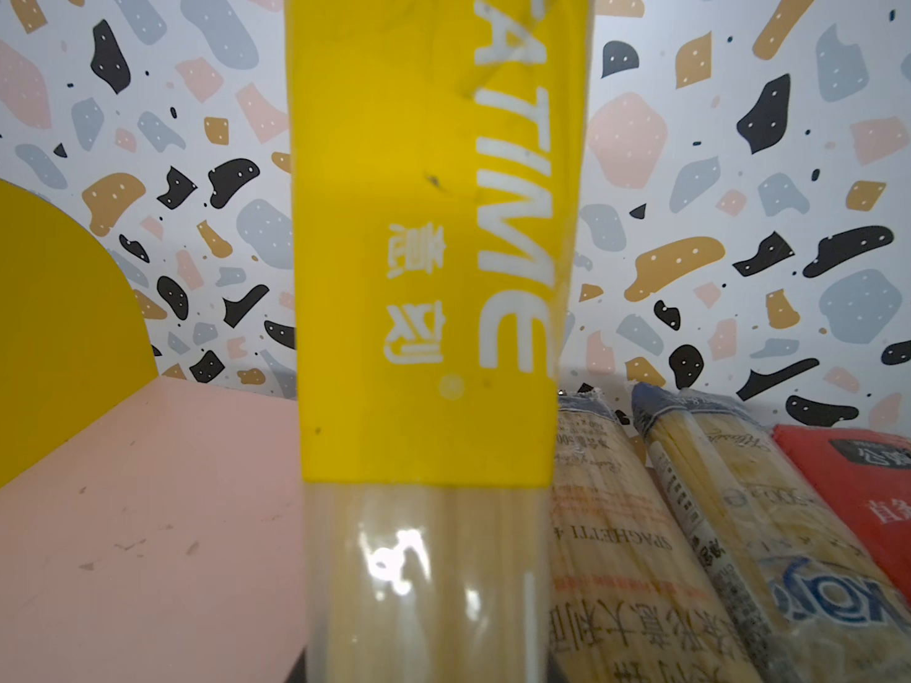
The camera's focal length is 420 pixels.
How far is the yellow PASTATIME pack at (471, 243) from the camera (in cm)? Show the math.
Physical span ≈ 5.0 cm
Edges: (295, 243), (573, 243)
Span in the image = 573 − 295 = 278 px
Depth = focal length × physical span / span in the image = 420 × 5.0 / 278 = 7.6 cm
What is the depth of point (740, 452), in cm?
20.3
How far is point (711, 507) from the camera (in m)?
0.19
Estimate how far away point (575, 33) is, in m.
0.08
